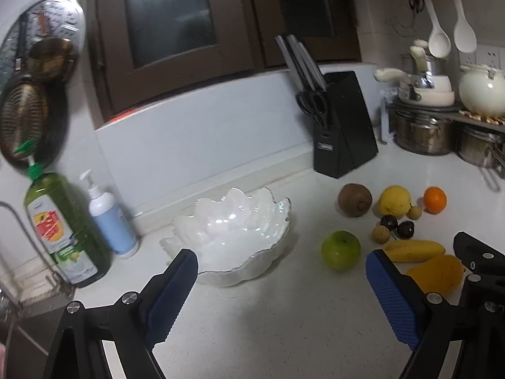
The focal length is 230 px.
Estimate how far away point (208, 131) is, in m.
0.444
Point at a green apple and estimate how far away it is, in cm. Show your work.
Pixel: (340, 249)
Edge pixels: (327, 265), (355, 236)
Apparent span = sqrt((355 - 327)**2 + (265 - 236)**2) = 40 px
Real span ~ 5.0 cm
Depth = focal length * real span / apparent span = 230 * 5.0 / 40 = 28.8 cm
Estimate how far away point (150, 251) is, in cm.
37.8
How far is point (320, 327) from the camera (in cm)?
21.3
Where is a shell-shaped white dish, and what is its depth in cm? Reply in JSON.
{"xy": [235, 235], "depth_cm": 37.3}
